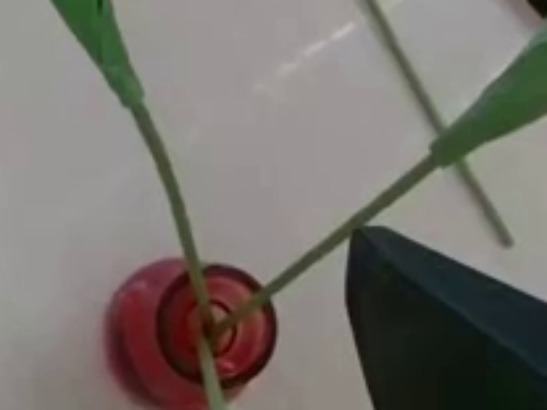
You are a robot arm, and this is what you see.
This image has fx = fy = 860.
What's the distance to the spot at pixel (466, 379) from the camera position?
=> 3.4 in
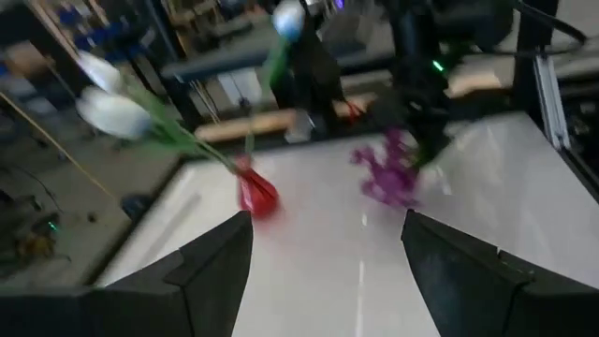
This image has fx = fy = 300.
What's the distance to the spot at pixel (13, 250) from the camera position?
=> 89.3 in
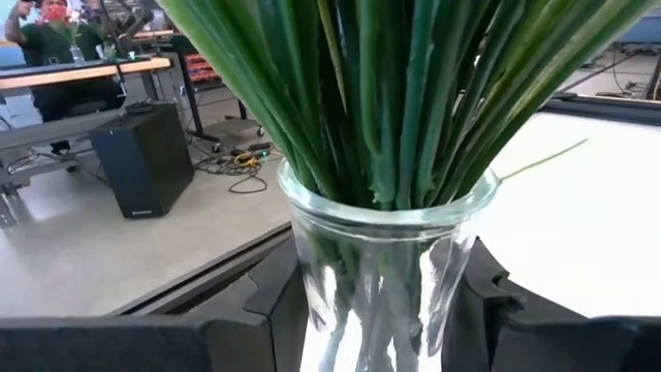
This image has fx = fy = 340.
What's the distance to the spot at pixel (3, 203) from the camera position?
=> 81.1 in
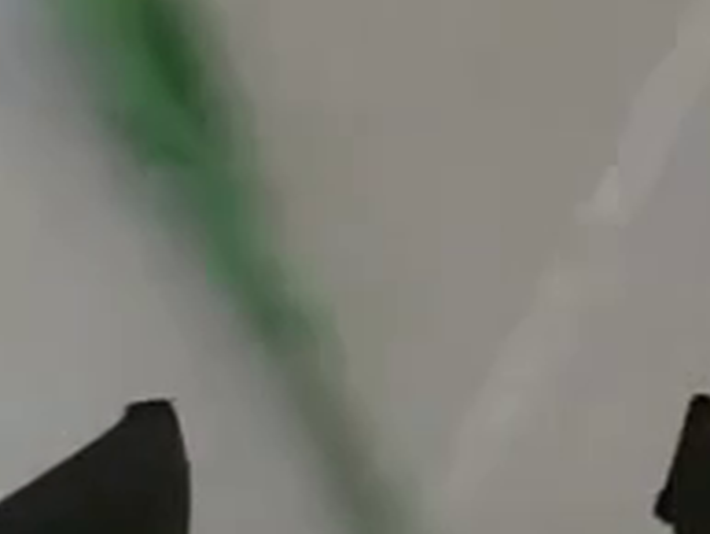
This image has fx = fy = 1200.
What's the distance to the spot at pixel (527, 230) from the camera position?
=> 6.6 in
